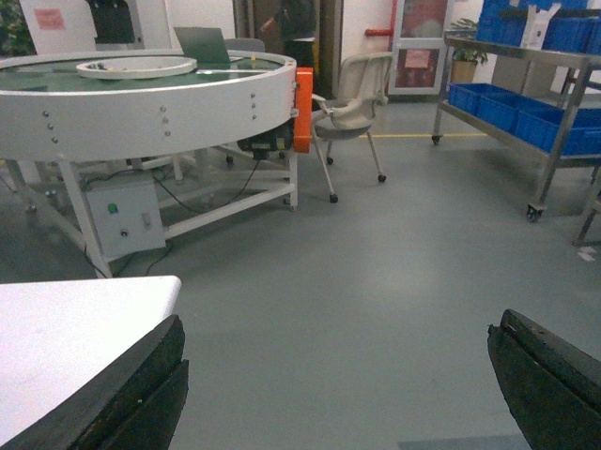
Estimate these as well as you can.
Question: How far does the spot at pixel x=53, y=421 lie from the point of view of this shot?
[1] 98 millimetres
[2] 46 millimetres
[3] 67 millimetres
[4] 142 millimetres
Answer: 3

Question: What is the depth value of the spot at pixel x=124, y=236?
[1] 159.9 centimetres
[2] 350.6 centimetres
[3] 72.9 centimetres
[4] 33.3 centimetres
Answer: 1

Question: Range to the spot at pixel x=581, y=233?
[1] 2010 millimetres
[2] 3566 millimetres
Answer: 1

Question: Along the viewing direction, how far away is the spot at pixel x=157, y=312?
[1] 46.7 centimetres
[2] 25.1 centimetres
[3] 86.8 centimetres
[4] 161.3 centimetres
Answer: 1

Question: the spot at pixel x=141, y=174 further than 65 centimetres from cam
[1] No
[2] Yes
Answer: 2

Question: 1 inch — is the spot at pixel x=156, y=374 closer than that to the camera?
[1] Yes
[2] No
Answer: 2

